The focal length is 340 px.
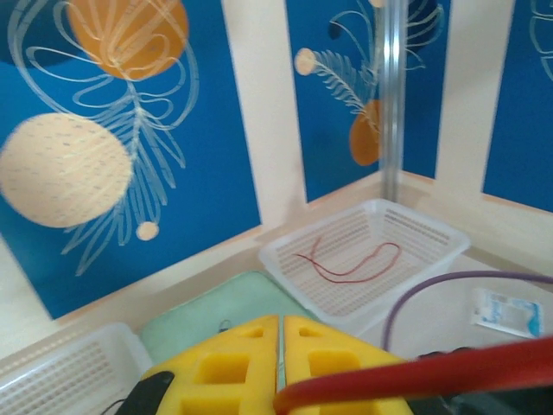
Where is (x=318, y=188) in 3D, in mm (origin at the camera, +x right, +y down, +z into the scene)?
(98, -43, 806)

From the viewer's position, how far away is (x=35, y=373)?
506 millimetres

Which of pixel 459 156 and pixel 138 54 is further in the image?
pixel 459 156

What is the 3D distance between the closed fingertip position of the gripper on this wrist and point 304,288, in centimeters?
64.0

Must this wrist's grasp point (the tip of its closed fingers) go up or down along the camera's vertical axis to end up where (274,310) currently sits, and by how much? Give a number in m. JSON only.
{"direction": "down", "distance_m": 0.137}

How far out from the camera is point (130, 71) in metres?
0.506

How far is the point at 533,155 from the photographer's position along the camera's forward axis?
2.074ft

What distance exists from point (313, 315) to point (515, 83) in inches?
21.78

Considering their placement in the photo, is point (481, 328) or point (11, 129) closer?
point (11, 129)

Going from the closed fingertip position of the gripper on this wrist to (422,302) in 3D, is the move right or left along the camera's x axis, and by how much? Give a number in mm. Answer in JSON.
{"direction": "right", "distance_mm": 278}

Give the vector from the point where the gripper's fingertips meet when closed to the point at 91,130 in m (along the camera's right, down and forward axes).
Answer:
(-0.278, -0.149, 0.408)

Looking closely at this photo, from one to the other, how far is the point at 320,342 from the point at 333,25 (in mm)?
735

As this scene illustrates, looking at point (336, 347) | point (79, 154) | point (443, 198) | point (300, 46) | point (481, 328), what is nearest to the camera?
point (336, 347)

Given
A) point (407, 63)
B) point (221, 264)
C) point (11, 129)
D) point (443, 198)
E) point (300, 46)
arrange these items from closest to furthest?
point (11, 129)
point (300, 46)
point (221, 264)
point (407, 63)
point (443, 198)

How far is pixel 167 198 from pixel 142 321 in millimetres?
249

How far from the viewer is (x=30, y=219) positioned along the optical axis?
0.493m

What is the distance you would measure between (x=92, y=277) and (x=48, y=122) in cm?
25.8

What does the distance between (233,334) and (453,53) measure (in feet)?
2.572

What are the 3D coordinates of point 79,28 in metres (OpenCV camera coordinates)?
(-0.267, -0.241, 0.455)

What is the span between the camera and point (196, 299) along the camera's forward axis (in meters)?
0.613

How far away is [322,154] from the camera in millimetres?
779

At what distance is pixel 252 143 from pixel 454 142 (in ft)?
1.474

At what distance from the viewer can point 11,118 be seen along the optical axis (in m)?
0.444

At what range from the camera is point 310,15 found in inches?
25.45

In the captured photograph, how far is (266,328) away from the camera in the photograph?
8.2 centimetres

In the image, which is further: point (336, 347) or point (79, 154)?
point (79, 154)

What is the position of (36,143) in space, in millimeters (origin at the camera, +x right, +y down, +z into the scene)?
(-335, -88, 468)
